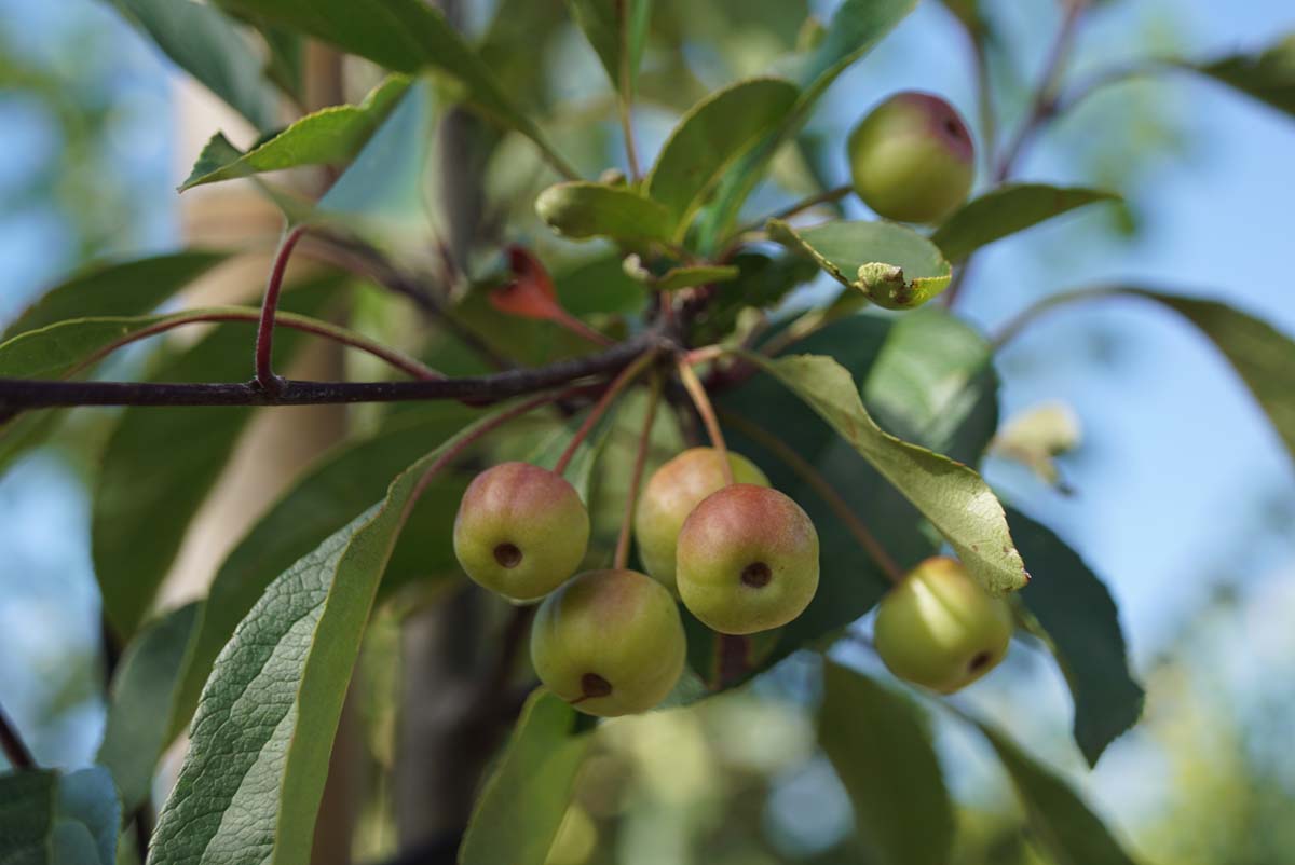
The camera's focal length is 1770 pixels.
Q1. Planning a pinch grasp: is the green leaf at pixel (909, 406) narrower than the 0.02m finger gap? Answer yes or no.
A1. no

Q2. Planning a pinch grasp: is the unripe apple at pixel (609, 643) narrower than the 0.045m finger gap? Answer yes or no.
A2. yes

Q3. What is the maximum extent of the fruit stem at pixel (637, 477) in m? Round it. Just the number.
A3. 0.03

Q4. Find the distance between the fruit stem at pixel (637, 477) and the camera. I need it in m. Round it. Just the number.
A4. 0.26

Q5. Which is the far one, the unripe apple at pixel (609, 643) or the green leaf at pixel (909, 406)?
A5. green leaf

